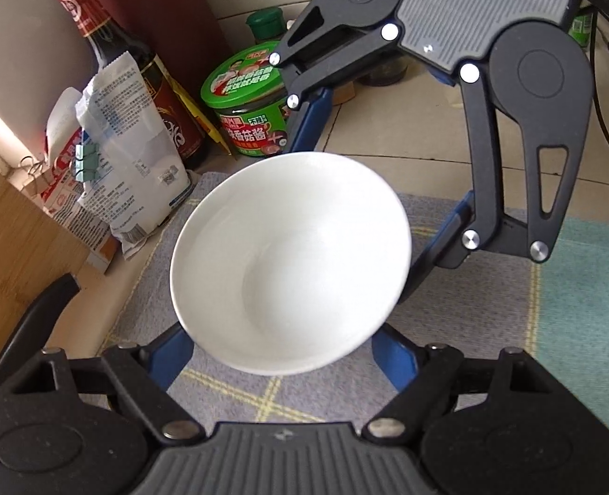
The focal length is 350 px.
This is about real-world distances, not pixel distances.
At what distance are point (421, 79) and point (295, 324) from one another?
1.086 ft

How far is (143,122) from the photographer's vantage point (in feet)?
0.906

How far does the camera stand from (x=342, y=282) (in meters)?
0.163

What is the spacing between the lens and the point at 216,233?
6.79 inches

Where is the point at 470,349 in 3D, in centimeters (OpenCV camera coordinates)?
(10.3, 6.2, 19.2)

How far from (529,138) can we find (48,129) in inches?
15.17

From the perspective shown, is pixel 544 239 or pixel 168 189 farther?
pixel 168 189

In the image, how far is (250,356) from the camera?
135 millimetres

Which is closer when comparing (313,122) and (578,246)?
(313,122)

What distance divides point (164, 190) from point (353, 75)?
223 millimetres

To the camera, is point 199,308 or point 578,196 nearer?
point 199,308

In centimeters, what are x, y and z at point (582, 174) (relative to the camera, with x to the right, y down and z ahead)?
(24.9, -6.3, 23.4)

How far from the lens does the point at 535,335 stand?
183 mm

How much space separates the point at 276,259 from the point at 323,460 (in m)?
0.134

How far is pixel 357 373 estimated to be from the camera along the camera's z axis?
20.7 centimetres

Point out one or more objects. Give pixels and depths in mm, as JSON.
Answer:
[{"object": "dark red knife block", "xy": [156, 3], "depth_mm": 270}, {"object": "white bowl", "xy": [290, 262], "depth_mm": 177}, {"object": "green-lidded jar", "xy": [247, 108], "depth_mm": 294}, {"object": "dark sauce bottle", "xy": [168, 102], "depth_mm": 303}, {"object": "clipped white packet", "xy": [128, 149], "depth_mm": 278}]

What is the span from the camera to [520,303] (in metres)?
0.198

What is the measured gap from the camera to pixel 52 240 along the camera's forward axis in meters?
0.240
